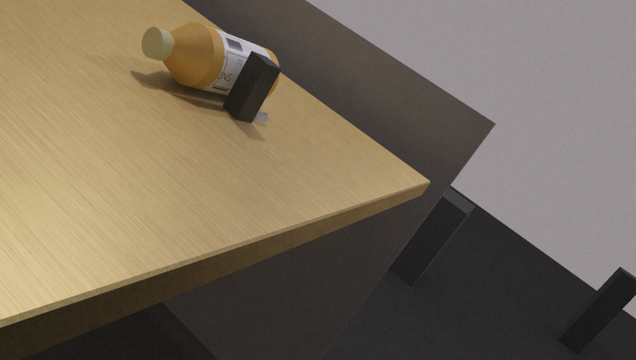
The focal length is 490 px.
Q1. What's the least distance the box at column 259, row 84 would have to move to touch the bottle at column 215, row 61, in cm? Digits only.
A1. 0.7

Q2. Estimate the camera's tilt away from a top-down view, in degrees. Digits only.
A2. 72

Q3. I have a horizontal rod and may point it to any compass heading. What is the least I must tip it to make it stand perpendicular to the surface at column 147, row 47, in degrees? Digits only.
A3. 0

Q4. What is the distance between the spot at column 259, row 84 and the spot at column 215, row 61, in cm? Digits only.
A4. 4.9

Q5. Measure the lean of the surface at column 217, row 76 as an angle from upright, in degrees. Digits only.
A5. 9

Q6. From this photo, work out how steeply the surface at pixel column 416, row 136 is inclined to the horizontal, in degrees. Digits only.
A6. 90

